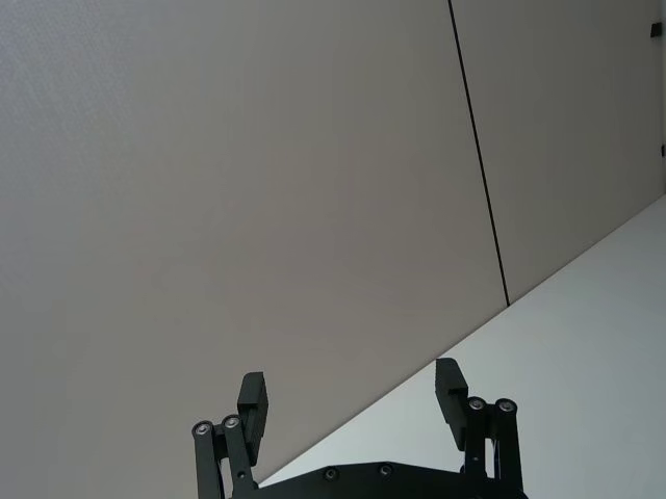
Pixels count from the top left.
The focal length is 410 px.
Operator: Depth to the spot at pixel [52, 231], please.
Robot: Measured from the camera, the spot at pixel [52, 231] is 0.262 m away.
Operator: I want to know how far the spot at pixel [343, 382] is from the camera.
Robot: Relative to the camera, the spot at pixel [343, 382] sits at a depth of 0.391 m.
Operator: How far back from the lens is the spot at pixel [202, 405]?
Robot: Relative to the camera, the spot at pixel [202, 405] sits at a depth of 0.323 m.
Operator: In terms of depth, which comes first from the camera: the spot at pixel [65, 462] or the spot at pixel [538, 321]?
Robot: From the camera's viewpoint, the closer of the spot at pixel [65, 462] and the spot at pixel [538, 321] is the spot at pixel [65, 462].
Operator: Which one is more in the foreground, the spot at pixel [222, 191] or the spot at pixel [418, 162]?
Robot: Depth-wise, of the spot at pixel [222, 191] and the spot at pixel [418, 162], the nearer is the spot at pixel [222, 191].
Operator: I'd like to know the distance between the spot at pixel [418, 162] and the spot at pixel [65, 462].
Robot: The segment joining the spot at pixel [418, 162] and the spot at pixel [65, 462] has a length of 0.377 m.
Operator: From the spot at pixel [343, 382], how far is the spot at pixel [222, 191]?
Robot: The distance of the spot at pixel [343, 382] from the spot at pixel [222, 191] is about 0.211 m.
